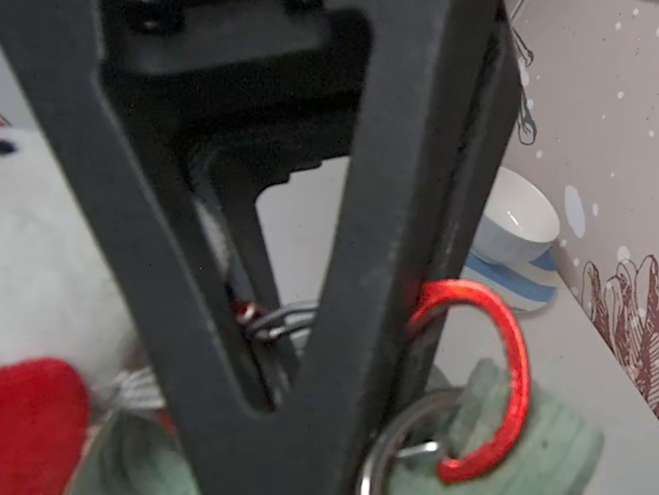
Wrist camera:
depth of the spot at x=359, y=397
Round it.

approx. 4 in

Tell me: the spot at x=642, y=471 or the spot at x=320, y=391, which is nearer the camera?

the spot at x=320, y=391

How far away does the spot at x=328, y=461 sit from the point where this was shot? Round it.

approx. 4 in

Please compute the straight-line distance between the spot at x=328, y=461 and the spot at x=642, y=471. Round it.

approx. 25 in

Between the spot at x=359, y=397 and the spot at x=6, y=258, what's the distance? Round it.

approx. 2 in

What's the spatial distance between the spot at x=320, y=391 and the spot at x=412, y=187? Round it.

approx. 1 in

